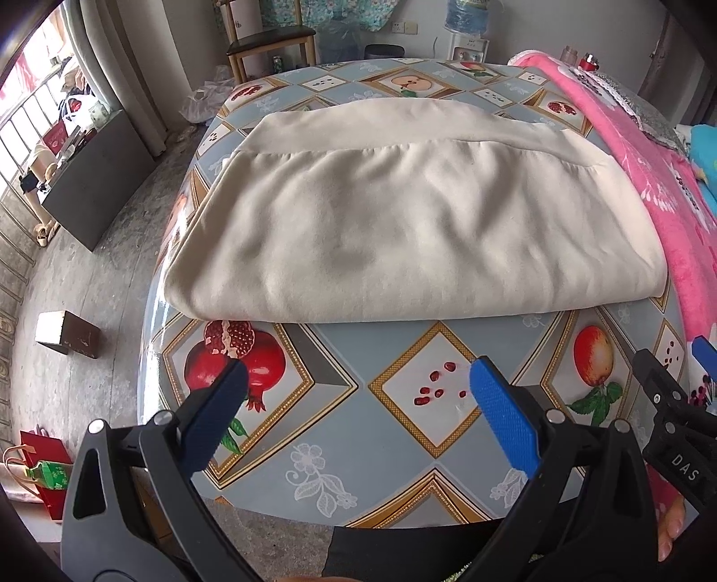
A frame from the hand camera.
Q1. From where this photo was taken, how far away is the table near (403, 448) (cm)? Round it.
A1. 15

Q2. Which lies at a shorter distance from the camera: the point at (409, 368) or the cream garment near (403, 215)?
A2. point at (409, 368)

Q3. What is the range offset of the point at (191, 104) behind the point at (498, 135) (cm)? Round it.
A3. 78

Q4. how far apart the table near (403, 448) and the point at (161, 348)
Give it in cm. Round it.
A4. 20

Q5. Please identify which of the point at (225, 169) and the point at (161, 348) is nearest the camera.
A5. point at (161, 348)

